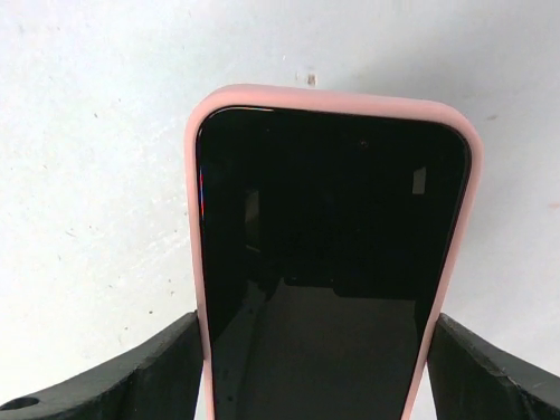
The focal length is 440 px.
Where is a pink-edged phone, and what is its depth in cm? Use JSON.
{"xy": [331, 198], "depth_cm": 11.6}
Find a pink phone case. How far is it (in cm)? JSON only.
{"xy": [231, 95], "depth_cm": 10.5}
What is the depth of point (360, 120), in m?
0.10
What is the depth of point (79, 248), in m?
0.22
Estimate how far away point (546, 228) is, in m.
0.22
